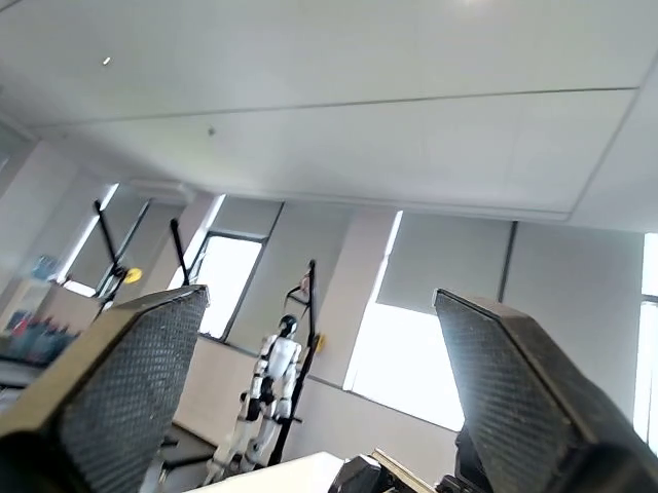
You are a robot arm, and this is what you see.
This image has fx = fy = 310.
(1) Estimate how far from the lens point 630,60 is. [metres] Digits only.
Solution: 1.216
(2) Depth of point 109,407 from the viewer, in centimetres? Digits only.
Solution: 5.5
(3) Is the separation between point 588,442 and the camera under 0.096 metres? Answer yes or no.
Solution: Yes
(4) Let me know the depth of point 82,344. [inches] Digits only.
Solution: 2.2
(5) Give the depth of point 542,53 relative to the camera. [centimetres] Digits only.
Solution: 131.7
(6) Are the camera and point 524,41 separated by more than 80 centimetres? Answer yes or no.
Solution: Yes
